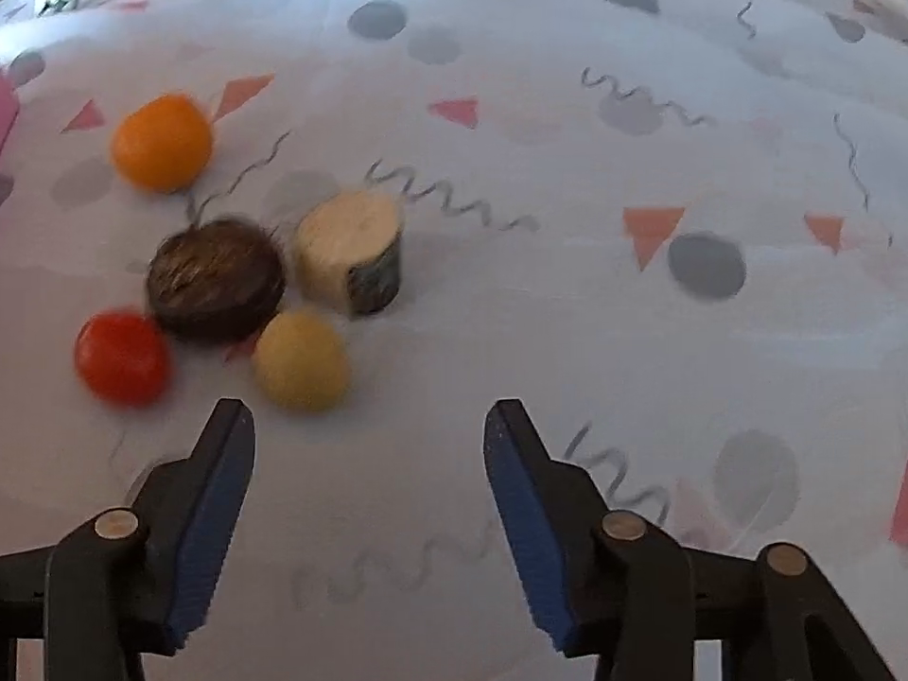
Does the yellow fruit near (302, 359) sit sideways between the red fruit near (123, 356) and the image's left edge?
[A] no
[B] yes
[A] no
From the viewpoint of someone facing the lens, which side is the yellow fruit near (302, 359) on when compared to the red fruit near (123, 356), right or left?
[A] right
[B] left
[B] left
